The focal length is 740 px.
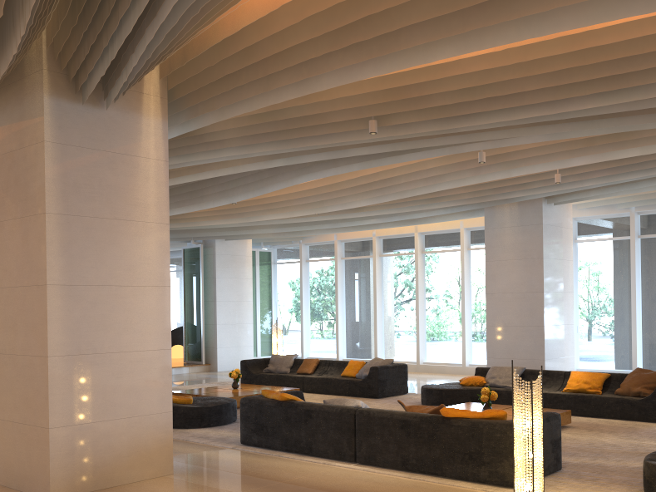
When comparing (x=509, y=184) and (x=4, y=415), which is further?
(x=509, y=184)

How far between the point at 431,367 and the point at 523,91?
1173 centimetres

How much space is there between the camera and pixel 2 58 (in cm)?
611

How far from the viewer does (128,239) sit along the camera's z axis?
7.23 m

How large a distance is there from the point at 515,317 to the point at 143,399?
8328 millimetres

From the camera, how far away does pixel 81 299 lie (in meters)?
6.84

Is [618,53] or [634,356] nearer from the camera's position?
[618,53]

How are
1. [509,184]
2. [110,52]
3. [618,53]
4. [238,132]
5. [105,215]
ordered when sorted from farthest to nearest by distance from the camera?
1. [509,184]
2. [238,132]
3. [105,215]
4. [618,53]
5. [110,52]

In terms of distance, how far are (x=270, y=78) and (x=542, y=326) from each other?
8.35m

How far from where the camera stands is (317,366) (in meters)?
14.9

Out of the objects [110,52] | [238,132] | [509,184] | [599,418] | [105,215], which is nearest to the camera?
[110,52]

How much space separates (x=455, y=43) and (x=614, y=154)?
4.70 m

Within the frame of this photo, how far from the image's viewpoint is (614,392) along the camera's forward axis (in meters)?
10.4

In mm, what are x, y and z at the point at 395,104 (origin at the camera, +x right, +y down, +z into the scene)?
(709, -1474, 7819)

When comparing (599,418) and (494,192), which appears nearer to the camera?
(599,418)

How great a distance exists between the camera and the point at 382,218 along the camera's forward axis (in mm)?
16225

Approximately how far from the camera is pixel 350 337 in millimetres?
20056

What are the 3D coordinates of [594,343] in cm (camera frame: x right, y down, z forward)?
(567, 206, 1519)

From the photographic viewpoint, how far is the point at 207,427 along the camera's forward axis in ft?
33.4

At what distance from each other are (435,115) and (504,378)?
5388 mm

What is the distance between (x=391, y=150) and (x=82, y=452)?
15.6 ft

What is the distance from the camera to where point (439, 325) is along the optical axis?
18014 millimetres

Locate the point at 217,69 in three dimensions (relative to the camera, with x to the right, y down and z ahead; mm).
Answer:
(-1001, -1606, 7023)
